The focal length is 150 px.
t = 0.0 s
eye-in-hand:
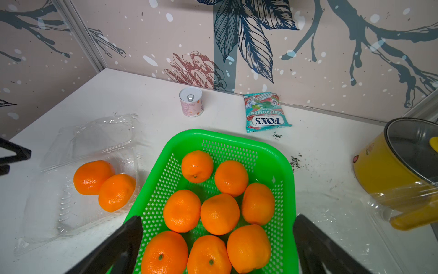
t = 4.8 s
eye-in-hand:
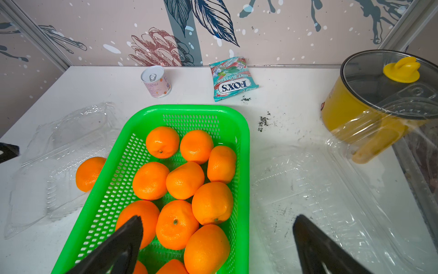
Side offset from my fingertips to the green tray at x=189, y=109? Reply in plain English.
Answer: The left/right displacement of the green tray at x=189, y=109 relative to the tool tip is 6.5 cm left.
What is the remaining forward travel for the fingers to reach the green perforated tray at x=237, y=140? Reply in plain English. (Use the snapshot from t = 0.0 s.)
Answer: Only counting the approach direction, the green perforated tray at x=237, y=140 is forward of the fingertip plane by 23.9 cm.
